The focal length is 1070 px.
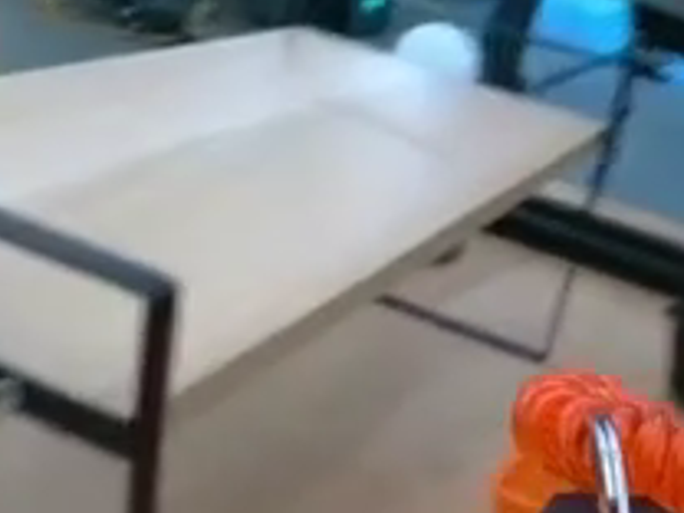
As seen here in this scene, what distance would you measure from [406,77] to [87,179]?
10.34 inches

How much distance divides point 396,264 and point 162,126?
130 millimetres

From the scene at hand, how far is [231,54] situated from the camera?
1.871 feet

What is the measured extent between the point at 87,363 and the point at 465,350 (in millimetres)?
397

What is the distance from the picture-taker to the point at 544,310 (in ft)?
2.322

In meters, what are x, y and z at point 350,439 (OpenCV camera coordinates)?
(0.005, 0.091, 0.526)

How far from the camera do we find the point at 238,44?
59.5 cm

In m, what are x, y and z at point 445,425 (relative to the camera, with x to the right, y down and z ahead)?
(0.055, 0.089, 0.553)

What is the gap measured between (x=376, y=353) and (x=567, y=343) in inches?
5.22

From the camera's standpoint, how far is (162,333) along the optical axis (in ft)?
0.778

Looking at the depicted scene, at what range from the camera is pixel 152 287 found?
234mm

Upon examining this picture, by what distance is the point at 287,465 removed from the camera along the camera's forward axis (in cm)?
49.7

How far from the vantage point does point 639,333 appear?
70.0 centimetres

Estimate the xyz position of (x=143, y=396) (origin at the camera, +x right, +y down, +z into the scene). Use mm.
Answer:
(-43, 32, 243)

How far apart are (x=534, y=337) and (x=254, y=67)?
246 mm

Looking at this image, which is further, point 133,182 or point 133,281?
point 133,182

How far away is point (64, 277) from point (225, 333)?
0.048 metres

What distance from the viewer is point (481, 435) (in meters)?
0.547

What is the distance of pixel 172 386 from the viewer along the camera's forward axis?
10.25 inches
